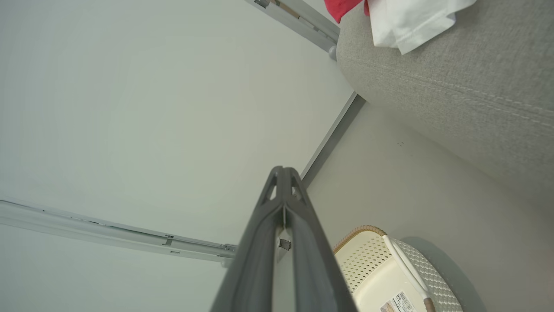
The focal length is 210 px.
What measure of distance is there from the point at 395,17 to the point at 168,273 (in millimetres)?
964

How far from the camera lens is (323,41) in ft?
2.163

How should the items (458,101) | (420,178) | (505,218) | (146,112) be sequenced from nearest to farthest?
(458,101) → (505,218) → (420,178) → (146,112)

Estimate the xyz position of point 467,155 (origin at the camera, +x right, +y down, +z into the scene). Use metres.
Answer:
(0.213, 0.000, 0.229)

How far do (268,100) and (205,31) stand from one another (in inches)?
10.86

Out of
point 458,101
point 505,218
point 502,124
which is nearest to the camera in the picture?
point 502,124

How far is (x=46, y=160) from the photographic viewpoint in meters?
0.704

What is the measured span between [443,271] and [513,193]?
192mm

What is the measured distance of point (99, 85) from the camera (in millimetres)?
620

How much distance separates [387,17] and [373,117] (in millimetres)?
563

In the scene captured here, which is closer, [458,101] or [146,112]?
[458,101]

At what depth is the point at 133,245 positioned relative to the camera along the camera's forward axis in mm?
796

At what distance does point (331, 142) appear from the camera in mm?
905

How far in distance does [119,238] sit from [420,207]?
102.4 cm

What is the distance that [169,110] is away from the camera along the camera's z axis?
69.1 cm

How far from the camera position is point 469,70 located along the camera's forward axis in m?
0.169

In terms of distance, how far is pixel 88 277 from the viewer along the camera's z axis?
0.706 meters

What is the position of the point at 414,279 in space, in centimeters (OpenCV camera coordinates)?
(20.8, 18.6, 31.1)

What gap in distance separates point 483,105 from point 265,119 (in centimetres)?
63.3

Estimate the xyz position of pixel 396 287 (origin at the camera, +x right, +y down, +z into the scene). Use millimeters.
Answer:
(274, 299, 472)

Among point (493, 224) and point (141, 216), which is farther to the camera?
point (141, 216)

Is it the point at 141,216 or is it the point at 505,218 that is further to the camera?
the point at 141,216

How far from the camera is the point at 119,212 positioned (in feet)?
2.815
